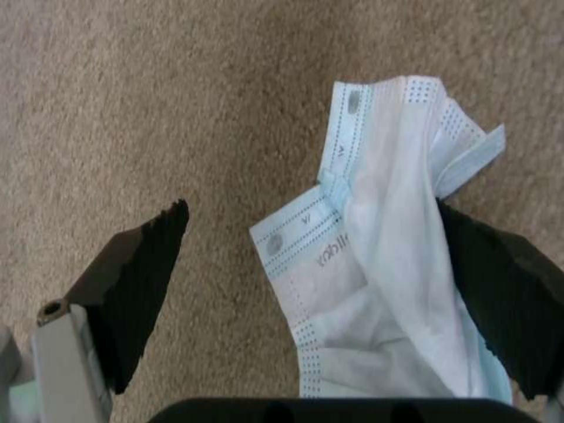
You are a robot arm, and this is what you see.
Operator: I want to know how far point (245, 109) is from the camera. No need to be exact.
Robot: 15 cm
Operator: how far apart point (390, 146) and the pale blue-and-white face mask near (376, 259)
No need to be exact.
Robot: 3 cm
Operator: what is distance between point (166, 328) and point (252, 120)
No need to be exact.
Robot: 10 cm
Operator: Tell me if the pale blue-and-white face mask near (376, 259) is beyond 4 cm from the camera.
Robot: yes
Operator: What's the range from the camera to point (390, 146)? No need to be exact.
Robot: 11 cm
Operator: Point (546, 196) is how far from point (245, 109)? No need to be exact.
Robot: 13 cm
